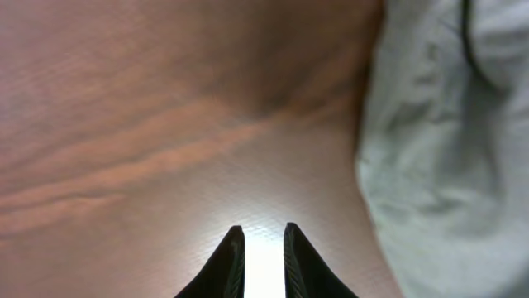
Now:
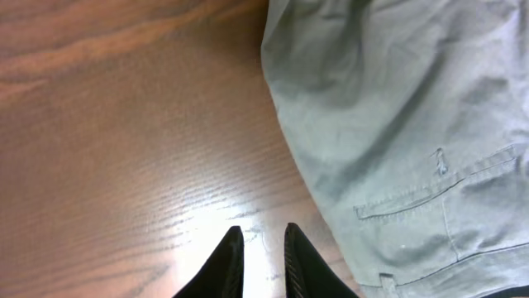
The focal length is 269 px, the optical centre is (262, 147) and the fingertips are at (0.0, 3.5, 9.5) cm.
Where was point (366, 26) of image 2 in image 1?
[499, 136]
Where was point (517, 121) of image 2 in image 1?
out of view
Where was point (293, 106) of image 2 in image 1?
[401, 230]
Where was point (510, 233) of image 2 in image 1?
out of view
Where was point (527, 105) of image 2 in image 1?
out of view
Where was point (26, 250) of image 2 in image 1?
out of view
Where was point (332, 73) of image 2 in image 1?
[454, 191]
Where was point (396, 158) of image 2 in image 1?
out of view
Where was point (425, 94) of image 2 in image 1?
out of view
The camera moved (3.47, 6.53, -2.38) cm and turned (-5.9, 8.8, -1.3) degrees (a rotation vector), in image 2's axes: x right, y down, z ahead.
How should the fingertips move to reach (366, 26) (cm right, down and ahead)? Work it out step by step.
Match in image 1: (499, 136)
Lens distortion: small
Without the rotation = (499, 136) rotated by (5.9, -8.8, 1.3) degrees = (436, 115)
Shift in y = 115 - 26 = 89 px
Pixels from centre = 115 - 147 = -32 px
Depth = (focal length * move down - pixels from centre * move ahead) / shift = (269 * 6.53 - (-32) * (-2.38)) / 89 = (1756.57 - 76.16) / 89 = 1680.41 / 89 = 18.9 cm
Right of the camera = (x - centre x) * depth / focal length = (366 - 262) * 18.9 / 269 = 7.3 cm
Down from the camera = (y - centre y) * depth / focal length = (26 - 147) * 18.9 / 269 = -8.5 cm
Offset = (right, down, depth) - fingertips = (7.3, -8.5, 18.9) - (0.0, 3.5, 9.5) = (7.3, -12.0, 9.4) cm
Would closing now pinch that exact spot? no
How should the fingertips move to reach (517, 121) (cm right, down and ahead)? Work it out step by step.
Match in image 1: out of view, so can't triangulate
Estimated depth: about 20.1 cm
Right of the camera: about 19.3 cm
Down from the camera: about -2.0 cm
Offset = (right, down, depth) - fingertips = (19.3, -2.0, 20.1) - (0.0, 3.5, 9.5) = (19.3, -5.5, 10.6) cm
Would closing now pinch that exact spot? no
